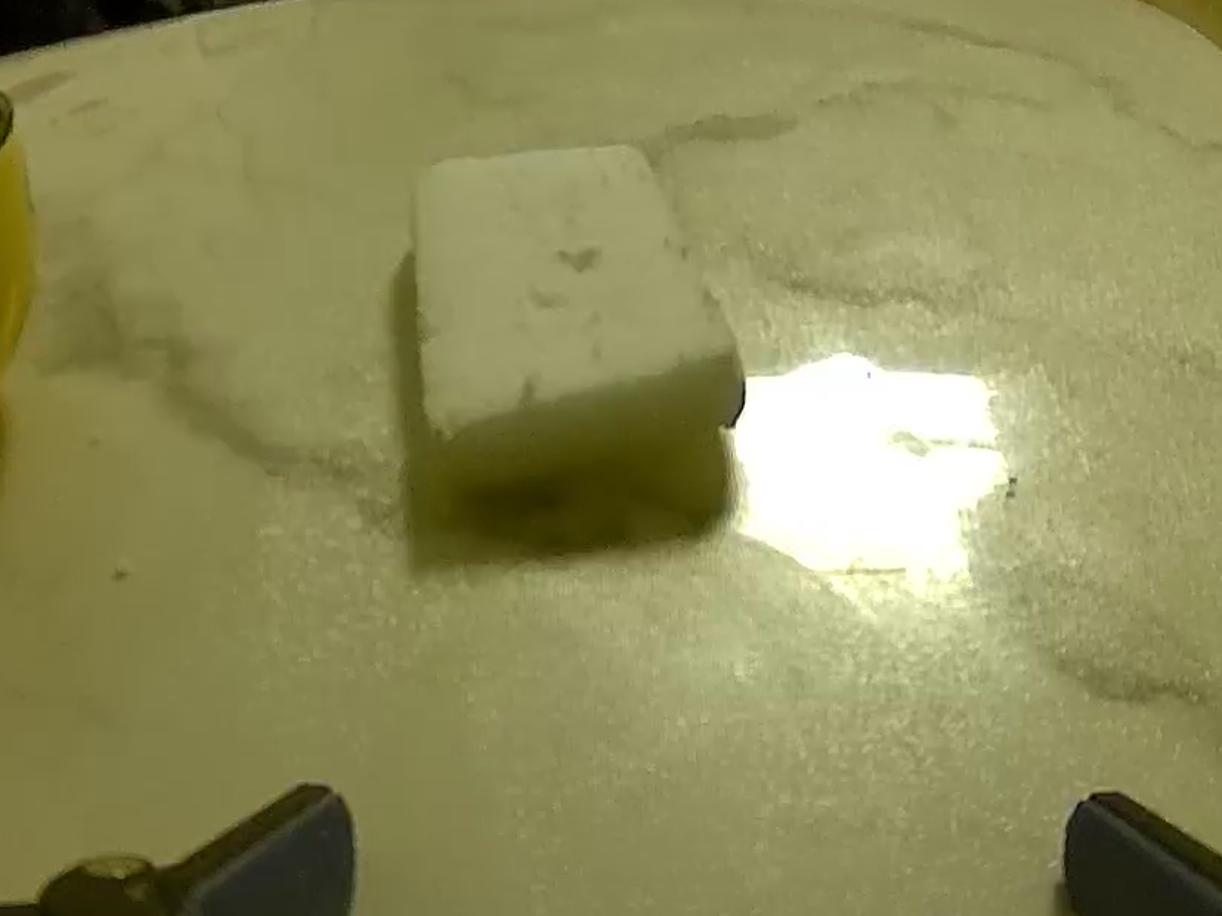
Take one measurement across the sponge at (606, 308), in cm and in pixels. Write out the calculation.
True span ≈ 6.1 cm
Edge pixels: (415, 330), (714, 297)
Apparent span = √((714 - 415)² + (330 - 297)²) = 301 px
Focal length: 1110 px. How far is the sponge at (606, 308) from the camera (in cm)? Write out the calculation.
Distance from the camera = focal length · true span / apparent span = 1110 · 6.1 / 301 = 22.5 cm
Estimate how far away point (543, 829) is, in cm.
16.0
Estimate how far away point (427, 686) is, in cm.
17.7
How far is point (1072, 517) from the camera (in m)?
0.205
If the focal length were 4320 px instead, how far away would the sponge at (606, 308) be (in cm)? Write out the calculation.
Distance from the camera = focal length · true span / apparent span = 4320 · 6.1 / 301 = 87.5 cm
